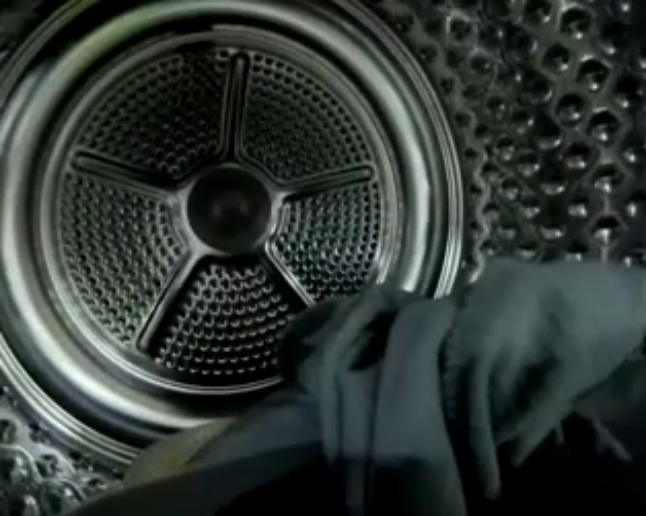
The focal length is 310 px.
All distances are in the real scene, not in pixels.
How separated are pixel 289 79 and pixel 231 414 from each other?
1.277 feet

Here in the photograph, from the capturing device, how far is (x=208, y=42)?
1.083ft

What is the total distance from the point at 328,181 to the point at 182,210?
0.545 feet

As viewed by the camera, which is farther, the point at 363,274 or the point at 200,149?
the point at 363,274

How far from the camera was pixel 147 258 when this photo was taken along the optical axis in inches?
13.26

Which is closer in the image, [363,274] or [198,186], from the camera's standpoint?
[198,186]

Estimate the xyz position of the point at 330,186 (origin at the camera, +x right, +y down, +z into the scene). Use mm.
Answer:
(7, -88, 383)

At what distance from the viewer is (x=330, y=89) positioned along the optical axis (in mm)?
370

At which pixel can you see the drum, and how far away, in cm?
[223, 206], 35.3 cm

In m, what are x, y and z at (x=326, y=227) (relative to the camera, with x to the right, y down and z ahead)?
(0.003, -0.038, 0.385)

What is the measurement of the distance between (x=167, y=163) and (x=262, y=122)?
0.111 metres

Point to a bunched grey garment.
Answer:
(470,377)

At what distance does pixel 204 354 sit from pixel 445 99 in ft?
1.370

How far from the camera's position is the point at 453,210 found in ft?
1.260

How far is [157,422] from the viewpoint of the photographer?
0.315m

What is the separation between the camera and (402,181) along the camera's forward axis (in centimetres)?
39.7

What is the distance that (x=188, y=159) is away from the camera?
0.339 metres

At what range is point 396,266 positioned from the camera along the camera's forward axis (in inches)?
15.74
